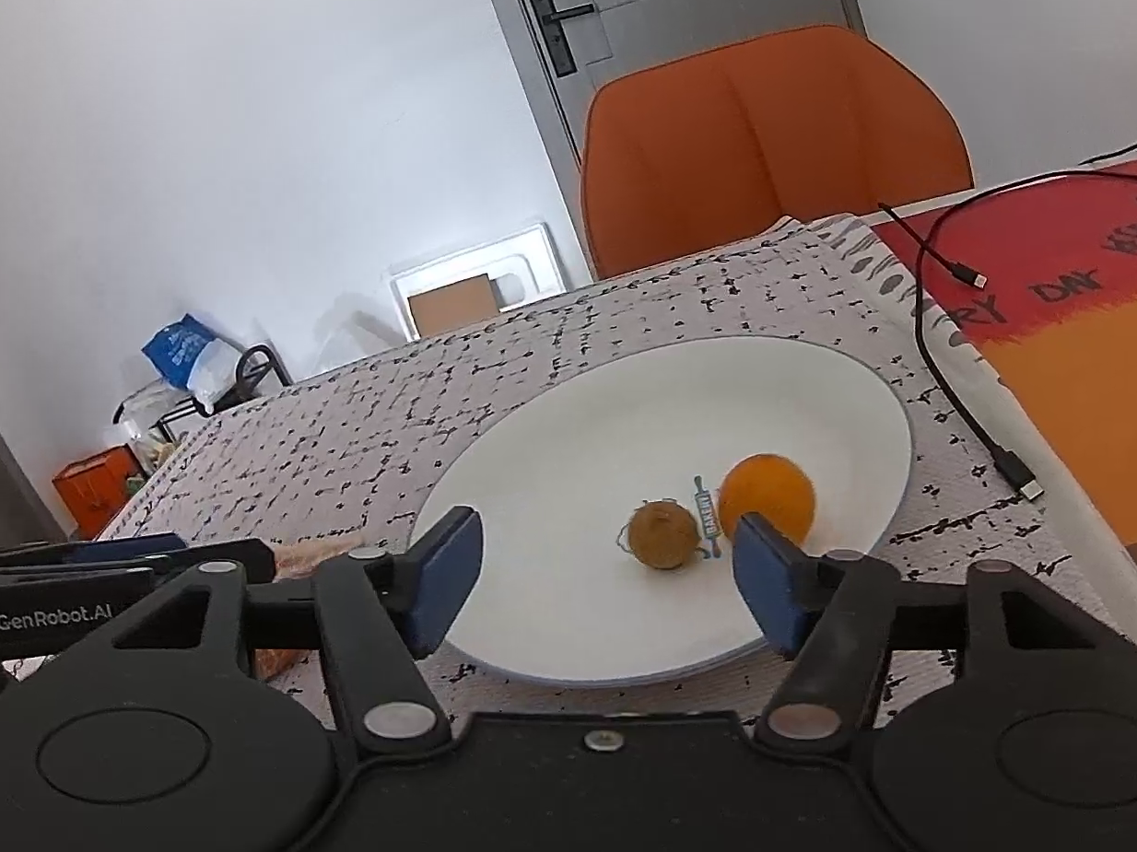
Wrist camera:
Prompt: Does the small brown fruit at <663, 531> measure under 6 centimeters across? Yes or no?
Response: Yes.

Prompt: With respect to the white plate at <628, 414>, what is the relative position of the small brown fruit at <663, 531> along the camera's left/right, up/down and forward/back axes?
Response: Right by 1.0 centimeters, then down by 3.6 centimeters, then back by 9.0 centimeters.

